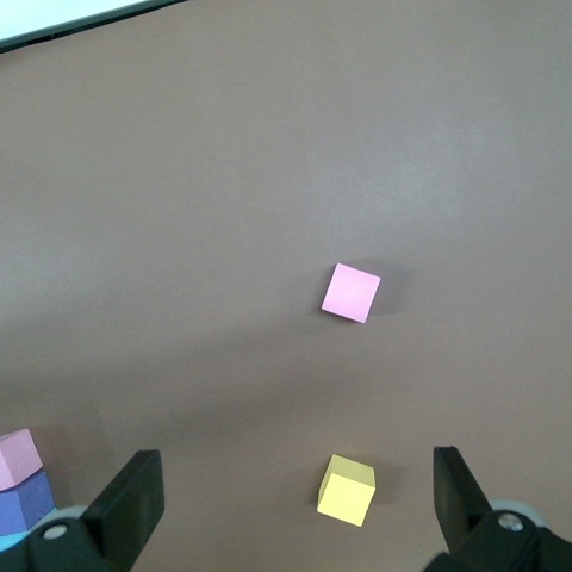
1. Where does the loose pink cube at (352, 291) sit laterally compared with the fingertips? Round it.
4cm right
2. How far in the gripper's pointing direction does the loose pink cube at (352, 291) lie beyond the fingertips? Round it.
approximately 43cm
